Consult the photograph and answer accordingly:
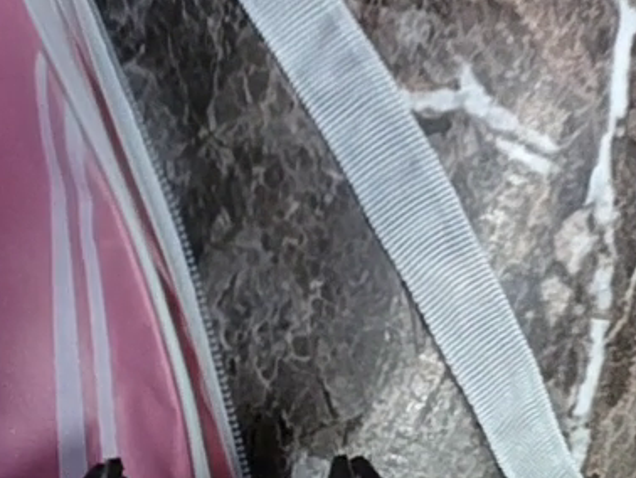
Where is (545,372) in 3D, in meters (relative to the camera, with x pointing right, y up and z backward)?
(0.055, -0.032, -0.129)

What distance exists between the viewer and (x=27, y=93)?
0.340 ft

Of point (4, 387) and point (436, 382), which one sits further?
point (436, 382)

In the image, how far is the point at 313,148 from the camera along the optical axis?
0.398 feet

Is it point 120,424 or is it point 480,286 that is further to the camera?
point 480,286

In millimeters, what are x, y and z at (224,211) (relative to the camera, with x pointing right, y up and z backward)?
(-19, 6, -119)

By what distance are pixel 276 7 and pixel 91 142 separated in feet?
0.16

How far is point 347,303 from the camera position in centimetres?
12.3

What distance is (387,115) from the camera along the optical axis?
0.12 meters

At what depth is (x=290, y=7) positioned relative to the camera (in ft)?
0.40

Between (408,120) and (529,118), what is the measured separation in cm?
3.0

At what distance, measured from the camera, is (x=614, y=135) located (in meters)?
0.13

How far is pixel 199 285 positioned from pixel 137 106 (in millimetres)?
40

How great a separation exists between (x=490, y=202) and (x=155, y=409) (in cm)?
8.4

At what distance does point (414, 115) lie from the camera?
124 mm

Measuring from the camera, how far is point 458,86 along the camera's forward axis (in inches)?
4.92

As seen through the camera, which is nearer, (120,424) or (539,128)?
(120,424)

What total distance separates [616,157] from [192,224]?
0.10 metres

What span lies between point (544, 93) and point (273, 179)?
0.07 metres

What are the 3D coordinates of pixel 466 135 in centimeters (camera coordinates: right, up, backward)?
(3.4, 2.2, -12.5)

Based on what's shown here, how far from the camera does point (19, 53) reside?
4.06 inches
